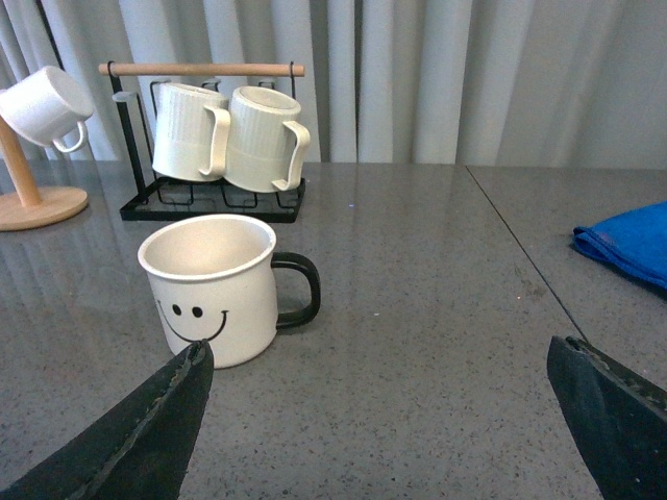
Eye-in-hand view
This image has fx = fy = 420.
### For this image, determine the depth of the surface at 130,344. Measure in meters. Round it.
approximately 0.32 meters

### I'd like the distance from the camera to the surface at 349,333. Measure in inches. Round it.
approximately 13 inches

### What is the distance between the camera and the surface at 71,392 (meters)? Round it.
approximately 0.28 meters

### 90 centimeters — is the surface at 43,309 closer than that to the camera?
yes

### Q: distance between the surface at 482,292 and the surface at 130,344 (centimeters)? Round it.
approximately 31 centimeters

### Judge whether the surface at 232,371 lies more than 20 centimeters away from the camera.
yes

